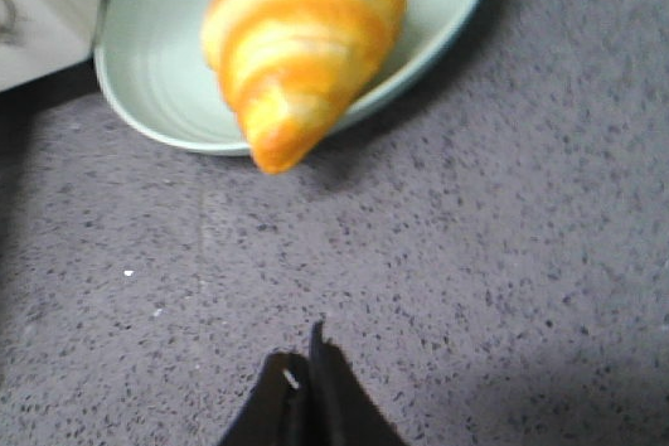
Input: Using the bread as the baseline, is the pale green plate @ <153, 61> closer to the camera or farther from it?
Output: Farther
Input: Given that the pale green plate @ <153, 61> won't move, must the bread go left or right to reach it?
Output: Left
